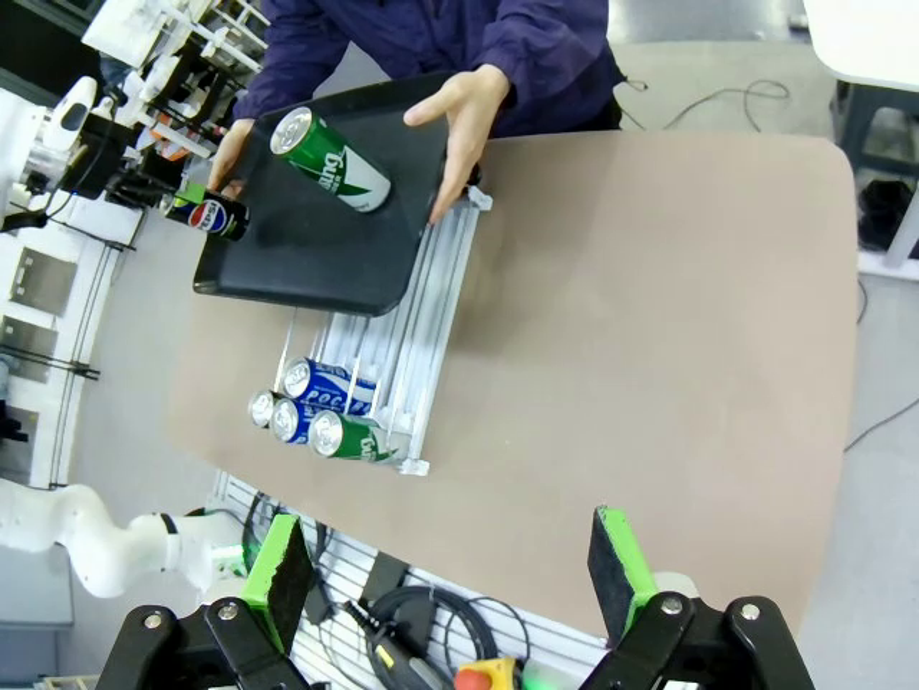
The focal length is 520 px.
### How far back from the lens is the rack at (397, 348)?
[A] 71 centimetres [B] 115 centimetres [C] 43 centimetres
A

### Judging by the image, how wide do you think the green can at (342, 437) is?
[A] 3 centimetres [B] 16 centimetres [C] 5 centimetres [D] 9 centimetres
C

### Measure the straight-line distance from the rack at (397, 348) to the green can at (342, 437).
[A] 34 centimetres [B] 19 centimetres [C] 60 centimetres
B

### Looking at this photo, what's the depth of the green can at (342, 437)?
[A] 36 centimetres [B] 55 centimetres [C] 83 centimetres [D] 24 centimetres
B

